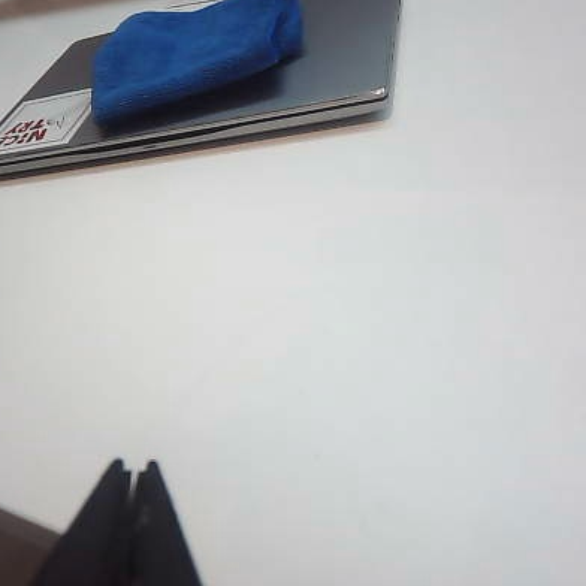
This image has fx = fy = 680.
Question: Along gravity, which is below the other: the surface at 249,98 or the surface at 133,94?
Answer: The surface at 249,98 is lower.

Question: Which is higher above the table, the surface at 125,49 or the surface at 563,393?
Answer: It's the surface at 125,49.

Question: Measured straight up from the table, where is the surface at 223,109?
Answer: Its height is 0.019 m.

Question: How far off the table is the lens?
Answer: It's 0.202 m up.

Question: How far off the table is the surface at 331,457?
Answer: It's 0.000 m up.

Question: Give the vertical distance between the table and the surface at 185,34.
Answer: Its height is 0.042 m.

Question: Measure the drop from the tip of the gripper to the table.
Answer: The drop is 0.125 m.

